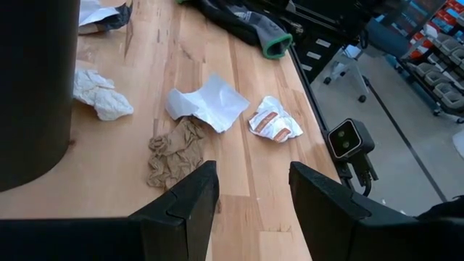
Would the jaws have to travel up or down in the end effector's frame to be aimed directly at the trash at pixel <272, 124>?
down

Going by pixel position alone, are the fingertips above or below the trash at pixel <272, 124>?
below

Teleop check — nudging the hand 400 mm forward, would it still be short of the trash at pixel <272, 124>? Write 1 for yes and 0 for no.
0

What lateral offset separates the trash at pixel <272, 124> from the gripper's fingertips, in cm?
4.0 cm to the right

